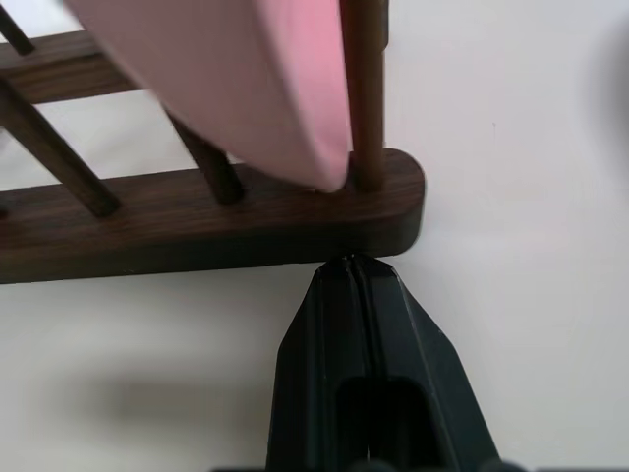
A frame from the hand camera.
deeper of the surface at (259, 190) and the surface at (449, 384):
The surface at (259, 190)
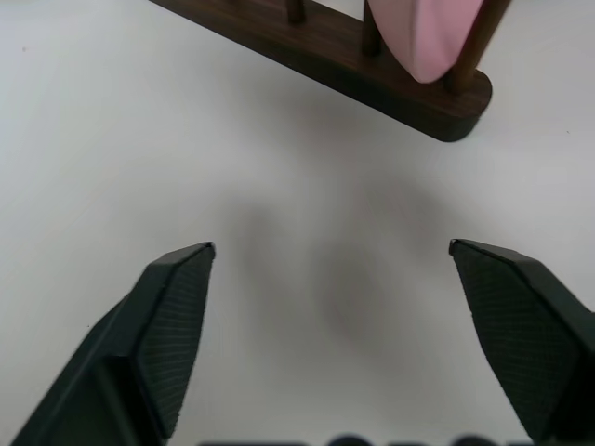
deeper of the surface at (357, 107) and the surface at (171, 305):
The surface at (357, 107)
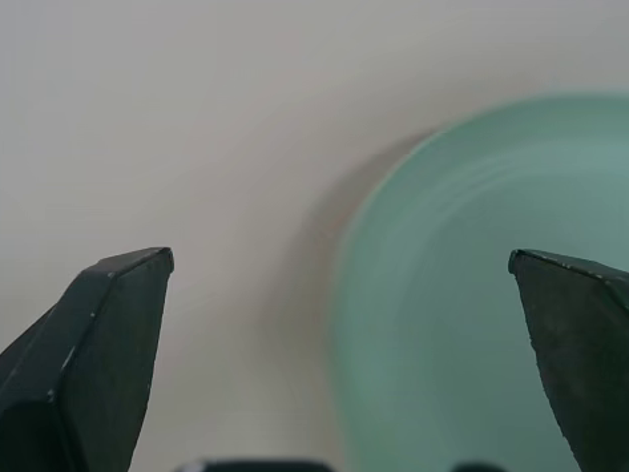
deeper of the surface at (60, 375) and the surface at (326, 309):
The surface at (326, 309)
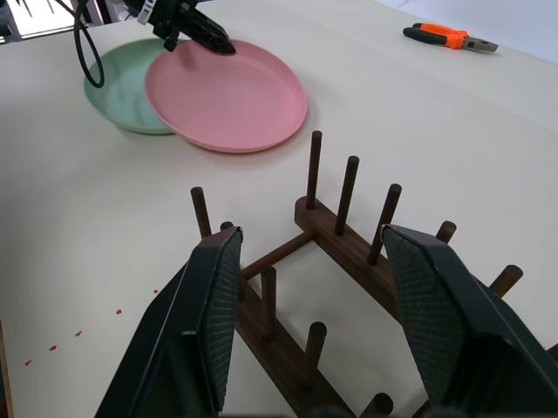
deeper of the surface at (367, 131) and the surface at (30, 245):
The surface at (367, 131)
